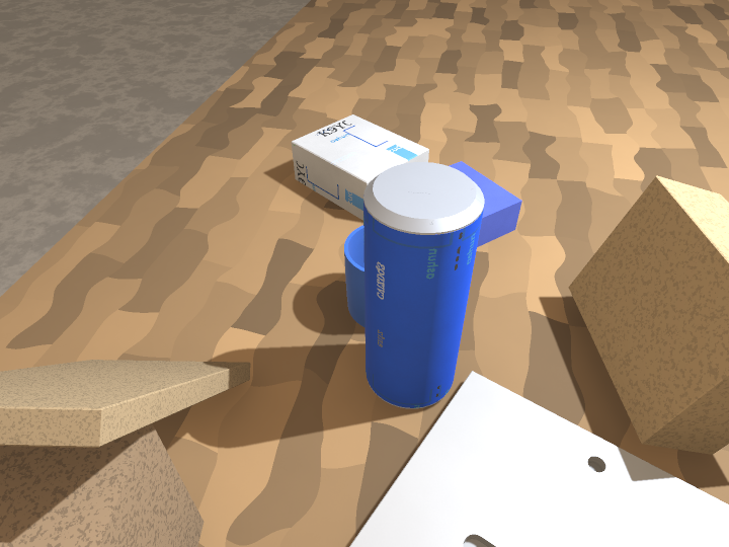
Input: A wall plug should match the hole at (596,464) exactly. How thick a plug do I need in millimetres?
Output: 9 mm.
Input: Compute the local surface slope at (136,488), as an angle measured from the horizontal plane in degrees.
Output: 90 deg.
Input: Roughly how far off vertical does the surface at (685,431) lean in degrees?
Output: 0 deg.
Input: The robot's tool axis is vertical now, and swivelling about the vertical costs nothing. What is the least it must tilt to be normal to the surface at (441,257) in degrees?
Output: 90 deg.
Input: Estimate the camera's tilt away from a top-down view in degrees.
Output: 48 deg.
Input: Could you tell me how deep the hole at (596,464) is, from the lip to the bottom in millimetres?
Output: 7 mm.
